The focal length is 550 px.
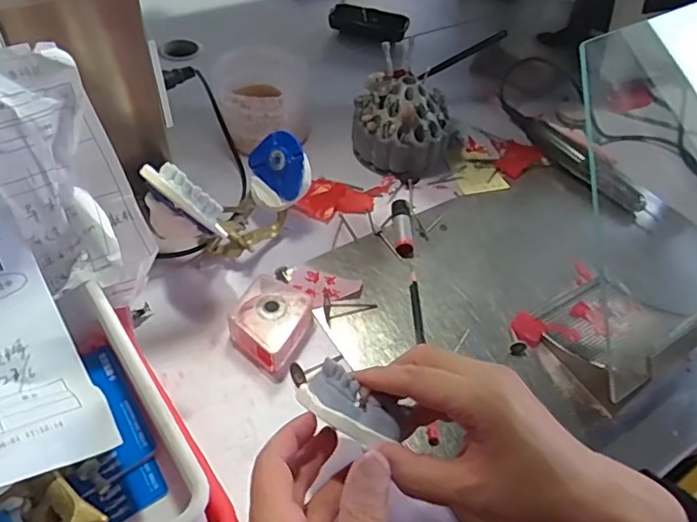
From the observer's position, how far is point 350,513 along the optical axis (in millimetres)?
257

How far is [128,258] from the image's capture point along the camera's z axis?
1.090 feet

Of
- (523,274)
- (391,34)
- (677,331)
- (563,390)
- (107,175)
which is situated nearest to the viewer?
(107,175)

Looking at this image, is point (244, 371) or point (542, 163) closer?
point (244, 371)

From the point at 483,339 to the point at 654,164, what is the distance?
1.067 feet

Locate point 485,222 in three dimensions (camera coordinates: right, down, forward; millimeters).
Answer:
(140, -39, 566)

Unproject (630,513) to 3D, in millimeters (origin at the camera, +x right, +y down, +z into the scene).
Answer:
(144, 129, 285)

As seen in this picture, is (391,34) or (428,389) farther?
(391,34)

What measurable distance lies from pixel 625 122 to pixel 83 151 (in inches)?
25.52

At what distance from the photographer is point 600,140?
68.4cm

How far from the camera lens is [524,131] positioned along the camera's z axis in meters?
0.651

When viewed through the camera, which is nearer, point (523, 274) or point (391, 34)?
point (523, 274)

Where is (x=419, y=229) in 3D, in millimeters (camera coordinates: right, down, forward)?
(69, -31, 542)

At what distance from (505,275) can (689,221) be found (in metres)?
0.238

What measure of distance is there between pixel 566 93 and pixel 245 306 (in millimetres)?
492

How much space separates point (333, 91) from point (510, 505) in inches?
24.74

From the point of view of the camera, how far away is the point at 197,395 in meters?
0.415

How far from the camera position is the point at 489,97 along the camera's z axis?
70.4cm

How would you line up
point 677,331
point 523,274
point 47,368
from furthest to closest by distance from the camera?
point 523,274, point 677,331, point 47,368

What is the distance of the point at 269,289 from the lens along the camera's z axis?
0.471 m

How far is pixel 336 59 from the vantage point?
786 millimetres

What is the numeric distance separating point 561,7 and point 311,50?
0.463 metres

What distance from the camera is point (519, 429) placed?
10.97 inches
